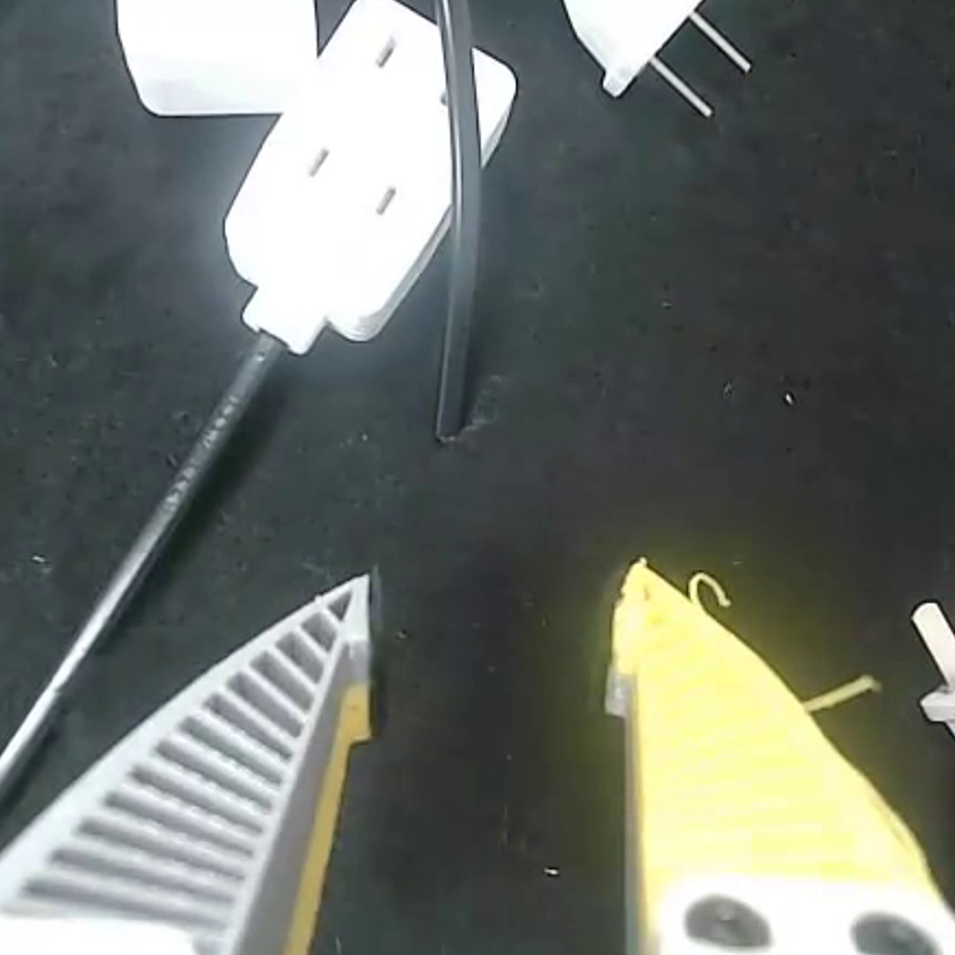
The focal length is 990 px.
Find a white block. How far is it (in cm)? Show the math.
Location: (213, 25)
Endpoints: (121, 37), (315, 37)
Size in pixels = 315 − 121 = 194 px
True size ≈ 2.9 cm
Depth = focal length × true size / size in pixels = 990 × 2.9 / 194 = 14.8 cm
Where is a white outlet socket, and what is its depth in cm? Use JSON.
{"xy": [366, 167], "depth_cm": 15.0}
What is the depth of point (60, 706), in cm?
15.2
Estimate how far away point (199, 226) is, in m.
0.165
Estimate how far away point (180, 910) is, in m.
0.074
